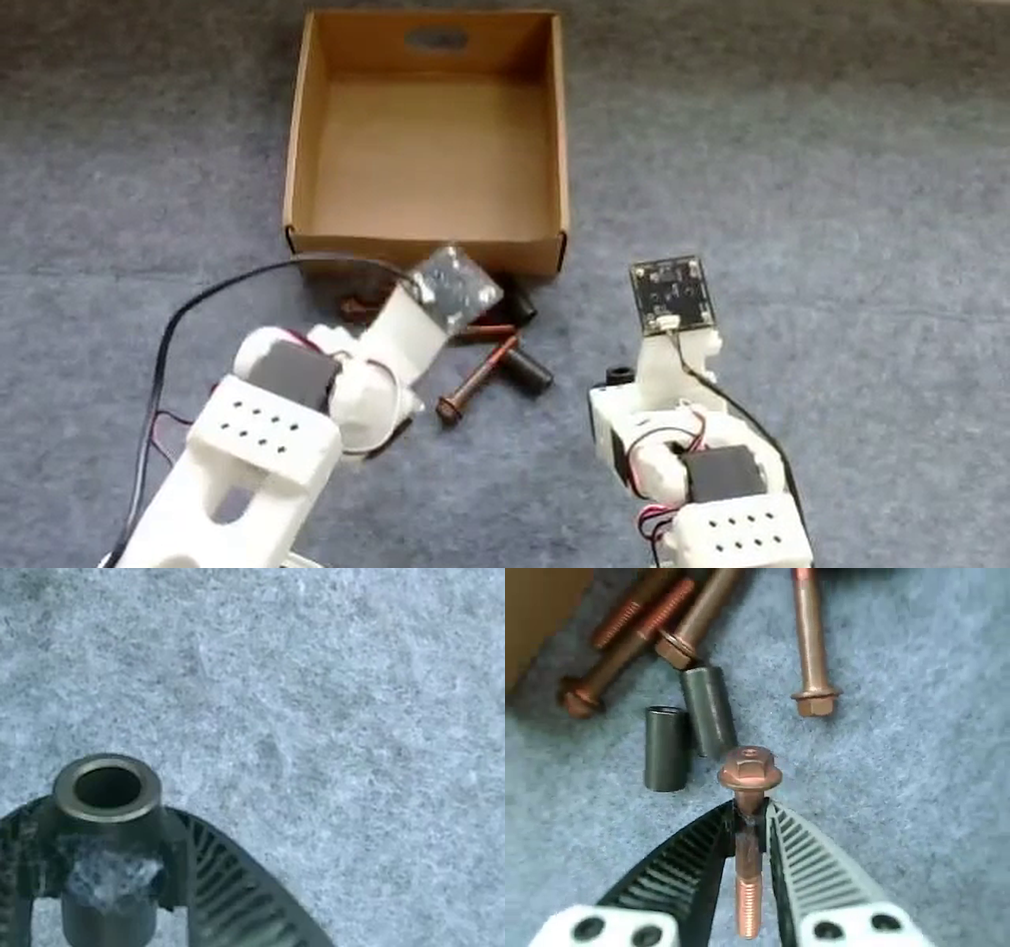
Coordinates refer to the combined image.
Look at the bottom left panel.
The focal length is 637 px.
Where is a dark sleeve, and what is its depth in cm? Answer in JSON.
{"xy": [106, 789], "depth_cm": 11.4}
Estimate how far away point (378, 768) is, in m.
0.155
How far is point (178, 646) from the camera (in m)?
0.160
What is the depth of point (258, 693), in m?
0.158
